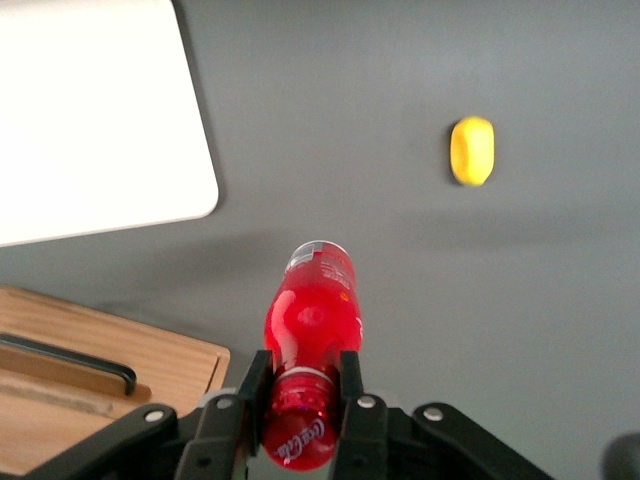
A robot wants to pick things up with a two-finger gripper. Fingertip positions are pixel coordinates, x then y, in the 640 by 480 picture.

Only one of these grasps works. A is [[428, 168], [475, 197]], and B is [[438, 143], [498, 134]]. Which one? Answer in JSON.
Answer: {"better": "B", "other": "slips"}

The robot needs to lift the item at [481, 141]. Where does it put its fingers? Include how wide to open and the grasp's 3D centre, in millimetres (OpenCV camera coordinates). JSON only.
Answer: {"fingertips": [[440, 158], [496, 153]], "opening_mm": 70, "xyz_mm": [179, -106, 480]}

